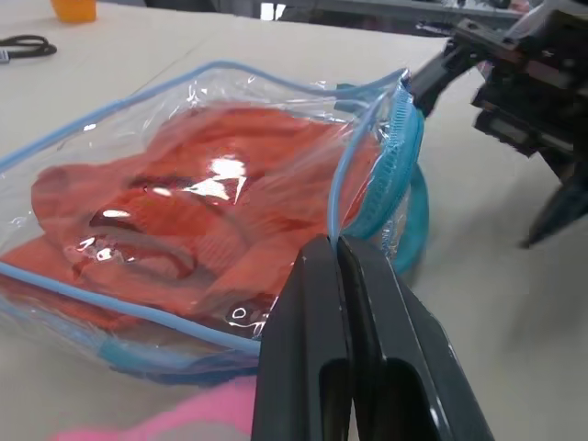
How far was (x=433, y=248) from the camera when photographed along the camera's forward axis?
0.688 feet

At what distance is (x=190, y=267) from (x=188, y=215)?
0.094 feet

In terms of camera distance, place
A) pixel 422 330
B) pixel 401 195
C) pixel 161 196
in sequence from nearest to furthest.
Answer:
pixel 422 330 → pixel 401 195 → pixel 161 196

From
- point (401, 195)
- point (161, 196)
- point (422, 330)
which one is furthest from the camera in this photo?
point (161, 196)

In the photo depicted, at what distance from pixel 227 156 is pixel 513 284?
0.558ft

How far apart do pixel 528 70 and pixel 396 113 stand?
0.251 feet

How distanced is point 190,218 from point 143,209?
0.021 meters

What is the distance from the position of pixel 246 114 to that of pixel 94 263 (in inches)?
5.14

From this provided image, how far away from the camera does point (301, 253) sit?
78mm

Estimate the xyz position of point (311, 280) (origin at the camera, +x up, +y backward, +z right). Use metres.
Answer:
(-0.011, -0.068, 0.003)

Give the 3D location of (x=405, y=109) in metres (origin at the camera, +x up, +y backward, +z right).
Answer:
(0.042, -0.136, 0.042)

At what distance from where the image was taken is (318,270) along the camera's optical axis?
71mm

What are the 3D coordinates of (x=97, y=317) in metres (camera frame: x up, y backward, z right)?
(-0.033, -0.123, -0.067)

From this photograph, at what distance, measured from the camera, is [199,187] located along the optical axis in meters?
0.172

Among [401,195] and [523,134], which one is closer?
[401,195]

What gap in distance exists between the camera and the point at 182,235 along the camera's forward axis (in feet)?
0.492

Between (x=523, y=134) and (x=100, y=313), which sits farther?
(x=523, y=134)

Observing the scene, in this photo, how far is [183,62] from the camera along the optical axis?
43.6 centimetres

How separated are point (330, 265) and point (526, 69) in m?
0.151

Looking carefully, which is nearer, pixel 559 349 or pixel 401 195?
pixel 401 195

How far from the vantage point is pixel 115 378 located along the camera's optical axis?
0.124 metres

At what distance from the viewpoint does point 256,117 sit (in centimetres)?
21.8

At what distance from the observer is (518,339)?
0.561 feet
